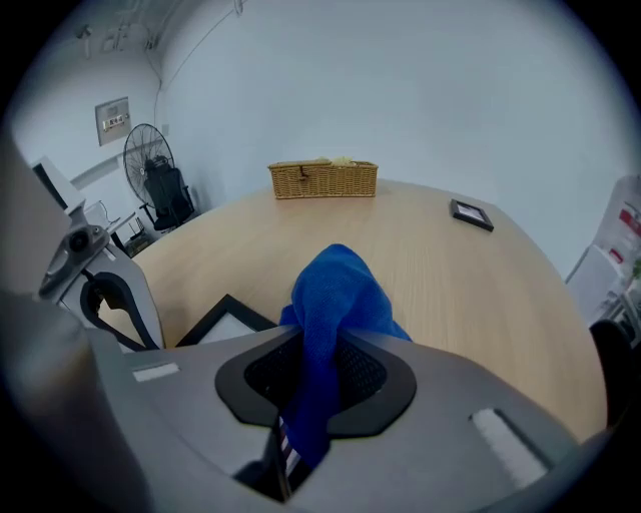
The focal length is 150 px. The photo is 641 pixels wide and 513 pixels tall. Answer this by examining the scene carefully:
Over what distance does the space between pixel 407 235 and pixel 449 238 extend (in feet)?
0.291

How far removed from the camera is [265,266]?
199 mm

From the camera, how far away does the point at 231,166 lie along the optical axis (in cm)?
100.4

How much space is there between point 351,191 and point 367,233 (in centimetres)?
21.1

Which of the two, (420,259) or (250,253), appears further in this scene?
(250,253)

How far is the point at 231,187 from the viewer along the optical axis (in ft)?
3.732

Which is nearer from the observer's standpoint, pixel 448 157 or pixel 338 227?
pixel 338 227

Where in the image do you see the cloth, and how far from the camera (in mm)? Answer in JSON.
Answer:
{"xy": [337, 293], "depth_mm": 96}

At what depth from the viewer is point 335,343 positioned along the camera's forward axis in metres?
0.086

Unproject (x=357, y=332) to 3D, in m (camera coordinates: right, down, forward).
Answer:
(0.023, 0.049, 0.086)

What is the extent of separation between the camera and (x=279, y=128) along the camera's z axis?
69.2 centimetres

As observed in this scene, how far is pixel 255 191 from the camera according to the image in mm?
543

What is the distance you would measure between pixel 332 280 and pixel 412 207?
0.365 metres

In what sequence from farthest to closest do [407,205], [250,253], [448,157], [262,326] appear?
[448,157], [407,205], [250,253], [262,326]

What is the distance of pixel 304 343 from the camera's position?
0.087 m

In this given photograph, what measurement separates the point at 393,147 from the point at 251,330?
0.767 meters

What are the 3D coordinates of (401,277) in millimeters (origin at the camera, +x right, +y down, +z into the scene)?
(99, 30, 171)

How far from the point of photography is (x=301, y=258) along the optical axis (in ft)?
0.687
